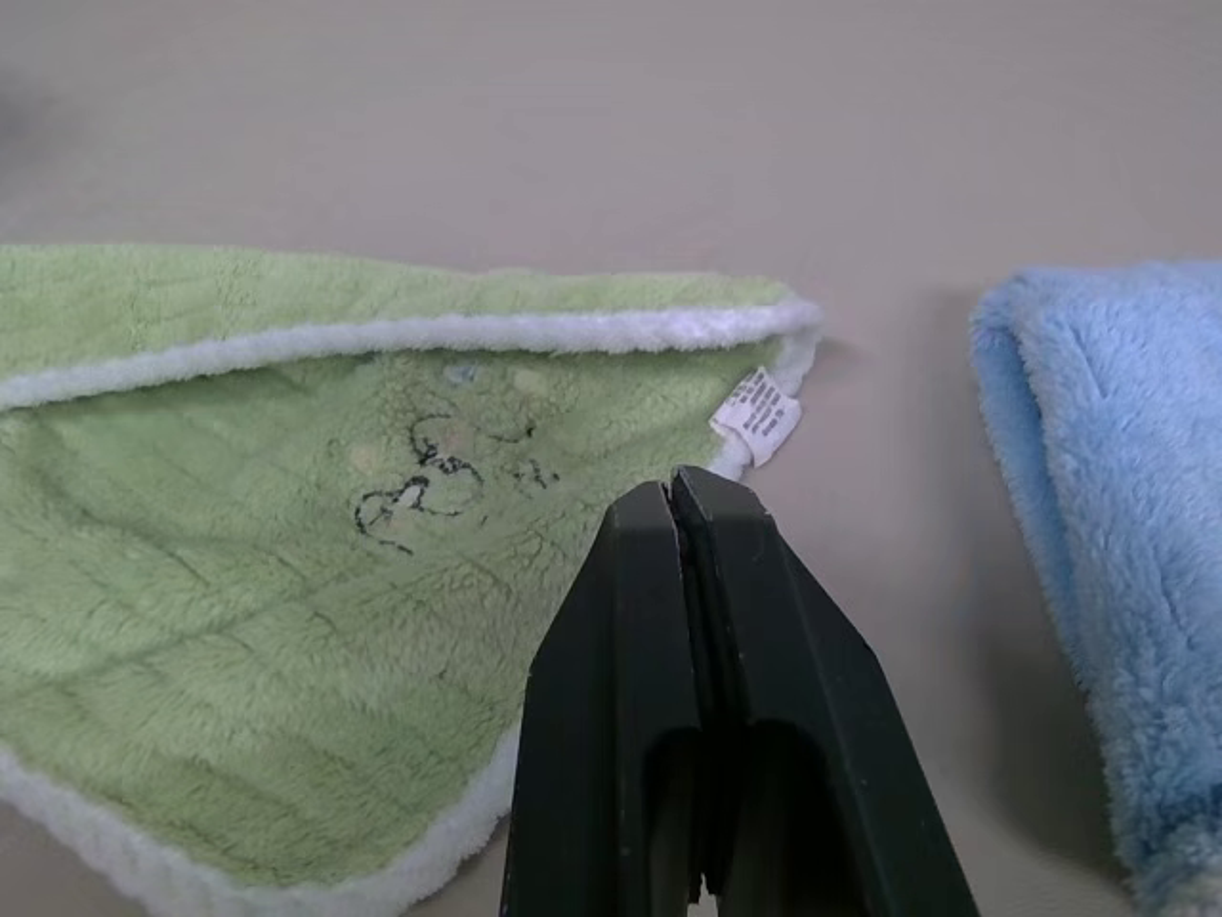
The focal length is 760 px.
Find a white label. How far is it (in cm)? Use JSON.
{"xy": [757, 415], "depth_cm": 17.9}
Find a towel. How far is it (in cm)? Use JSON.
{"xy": [308, 486], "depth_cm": 18.2}
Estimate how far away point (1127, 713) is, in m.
0.107
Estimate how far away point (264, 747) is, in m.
0.140
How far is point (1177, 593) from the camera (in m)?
0.113
